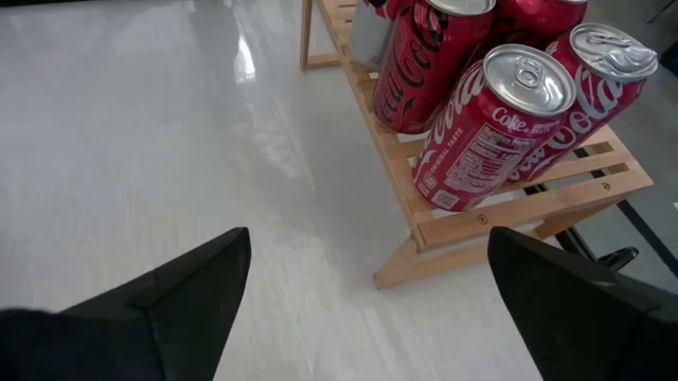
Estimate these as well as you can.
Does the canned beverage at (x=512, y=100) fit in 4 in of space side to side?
yes
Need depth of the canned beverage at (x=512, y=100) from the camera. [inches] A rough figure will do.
7 in
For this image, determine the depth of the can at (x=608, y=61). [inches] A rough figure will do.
8 in
